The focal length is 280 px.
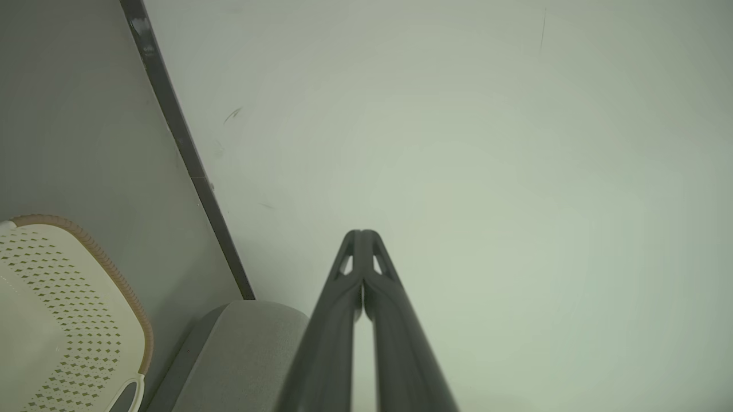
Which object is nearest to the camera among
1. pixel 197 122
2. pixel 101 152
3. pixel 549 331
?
pixel 101 152

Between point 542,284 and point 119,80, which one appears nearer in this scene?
point 119,80

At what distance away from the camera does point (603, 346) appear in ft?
1.87

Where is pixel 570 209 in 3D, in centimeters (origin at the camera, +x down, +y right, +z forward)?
(-1.5, 33.7, 45.0)

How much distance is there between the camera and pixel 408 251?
20.64 inches

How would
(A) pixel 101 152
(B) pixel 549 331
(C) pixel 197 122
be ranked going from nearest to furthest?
1. (A) pixel 101 152
2. (C) pixel 197 122
3. (B) pixel 549 331

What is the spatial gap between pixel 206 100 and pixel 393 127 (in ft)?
1.03

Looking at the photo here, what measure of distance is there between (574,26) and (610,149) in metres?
0.18

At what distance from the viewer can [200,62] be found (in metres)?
0.43

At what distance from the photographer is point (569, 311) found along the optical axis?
21.04 inches

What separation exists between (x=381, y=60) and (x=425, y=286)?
408 mm

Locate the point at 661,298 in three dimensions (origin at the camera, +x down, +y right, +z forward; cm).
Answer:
(15.8, 58.4, 51.5)

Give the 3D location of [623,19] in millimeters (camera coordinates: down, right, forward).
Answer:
(-259, 333, 332)

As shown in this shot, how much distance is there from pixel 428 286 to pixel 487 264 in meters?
0.12

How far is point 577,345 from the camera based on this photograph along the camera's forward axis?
1.884 ft

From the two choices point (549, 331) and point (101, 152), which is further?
point (549, 331)

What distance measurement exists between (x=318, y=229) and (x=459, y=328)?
36.6cm

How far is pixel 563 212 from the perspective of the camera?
1.485 ft

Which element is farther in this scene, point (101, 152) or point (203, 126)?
point (203, 126)

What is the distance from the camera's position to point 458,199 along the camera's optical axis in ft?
1.54

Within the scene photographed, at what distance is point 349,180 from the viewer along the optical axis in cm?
48.1

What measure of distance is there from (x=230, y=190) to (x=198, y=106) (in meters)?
0.15

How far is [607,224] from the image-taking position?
1.478ft
